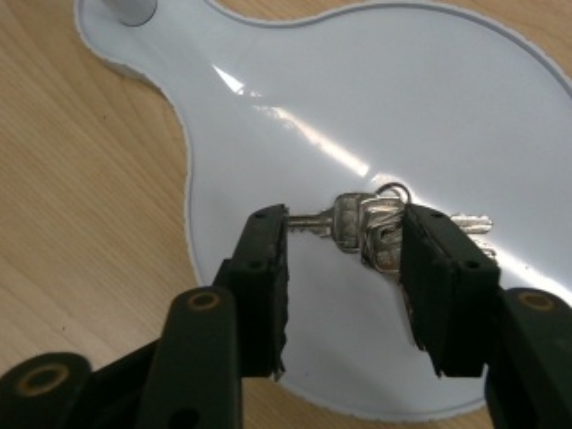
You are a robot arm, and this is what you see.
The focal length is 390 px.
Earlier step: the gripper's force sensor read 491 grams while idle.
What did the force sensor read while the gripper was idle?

It read 491 grams.

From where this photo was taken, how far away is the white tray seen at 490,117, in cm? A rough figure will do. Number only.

15

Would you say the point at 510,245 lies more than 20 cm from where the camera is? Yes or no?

no

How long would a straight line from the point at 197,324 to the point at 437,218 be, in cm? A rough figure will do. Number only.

6

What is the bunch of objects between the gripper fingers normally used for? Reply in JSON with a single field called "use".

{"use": "opening and closing locks"}

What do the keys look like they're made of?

Silvery metal

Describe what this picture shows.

A black two-fingered gripper is positioned over a bunch of silver keys on a smooth, pale, rounded tray or board that rests on a wood-grained surface.

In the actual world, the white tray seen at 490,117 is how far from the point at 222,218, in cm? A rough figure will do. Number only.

12

